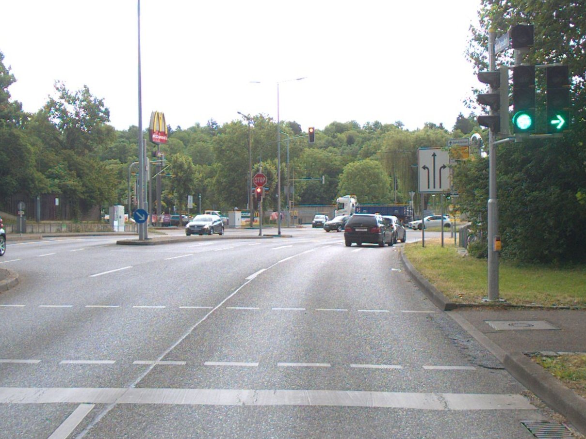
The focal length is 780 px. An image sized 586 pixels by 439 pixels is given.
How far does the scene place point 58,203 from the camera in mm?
50751

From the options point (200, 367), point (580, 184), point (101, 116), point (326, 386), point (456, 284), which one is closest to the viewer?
point (326, 386)

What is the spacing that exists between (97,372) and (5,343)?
214 cm

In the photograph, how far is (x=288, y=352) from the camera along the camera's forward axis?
8.34 m

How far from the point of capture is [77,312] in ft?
36.5

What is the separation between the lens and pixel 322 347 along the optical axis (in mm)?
8556

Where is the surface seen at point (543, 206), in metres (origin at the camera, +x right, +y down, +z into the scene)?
(5.99, -0.30, 18.71)

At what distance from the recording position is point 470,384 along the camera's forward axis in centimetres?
693

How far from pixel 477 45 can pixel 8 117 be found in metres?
34.0

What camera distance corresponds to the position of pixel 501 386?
694cm

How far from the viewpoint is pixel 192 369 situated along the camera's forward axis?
7373mm

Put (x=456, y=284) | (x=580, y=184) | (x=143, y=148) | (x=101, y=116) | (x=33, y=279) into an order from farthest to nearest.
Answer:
(x=101, y=116) → (x=143, y=148) → (x=580, y=184) → (x=33, y=279) → (x=456, y=284)

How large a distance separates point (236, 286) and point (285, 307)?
311 centimetres

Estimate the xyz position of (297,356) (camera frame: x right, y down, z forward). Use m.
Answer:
(0.05, 1.34, 8.06)

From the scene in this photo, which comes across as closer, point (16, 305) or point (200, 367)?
point (200, 367)

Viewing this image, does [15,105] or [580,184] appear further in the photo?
[15,105]

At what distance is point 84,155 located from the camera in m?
57.5

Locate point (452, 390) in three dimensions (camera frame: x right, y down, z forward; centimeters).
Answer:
(135, 138, 666)

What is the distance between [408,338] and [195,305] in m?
3.97

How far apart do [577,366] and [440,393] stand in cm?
135

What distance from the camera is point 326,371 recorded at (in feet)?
24.0

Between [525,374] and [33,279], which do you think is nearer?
[525,374]

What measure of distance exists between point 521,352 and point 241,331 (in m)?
3.45
